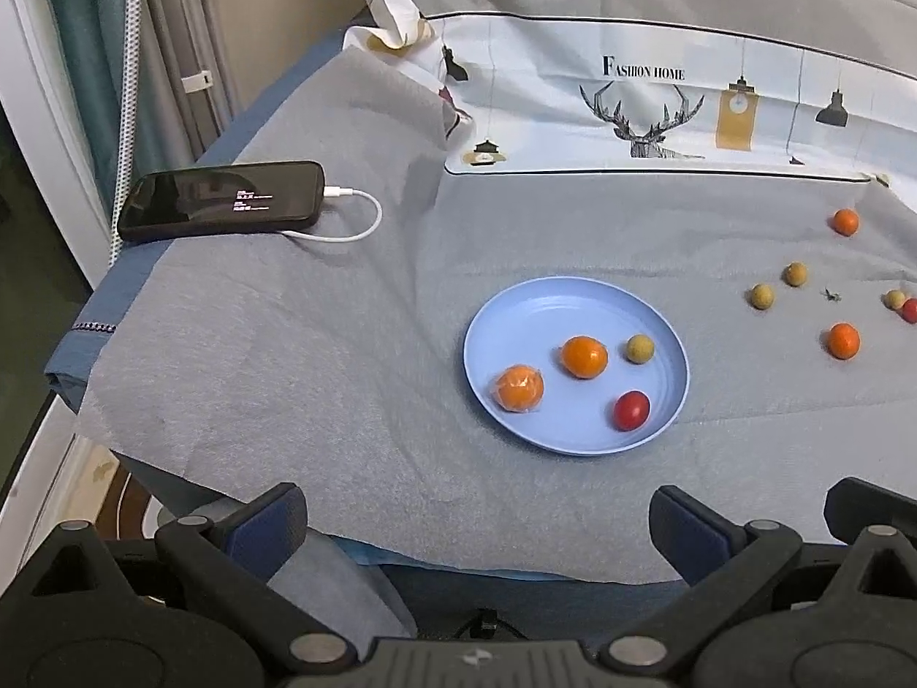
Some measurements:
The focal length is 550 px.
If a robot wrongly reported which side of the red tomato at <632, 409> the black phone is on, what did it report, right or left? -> right
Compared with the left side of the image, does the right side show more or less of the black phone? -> less
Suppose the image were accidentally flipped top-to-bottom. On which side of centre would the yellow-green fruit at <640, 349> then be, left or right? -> right
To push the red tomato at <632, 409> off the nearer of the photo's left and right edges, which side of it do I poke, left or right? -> left
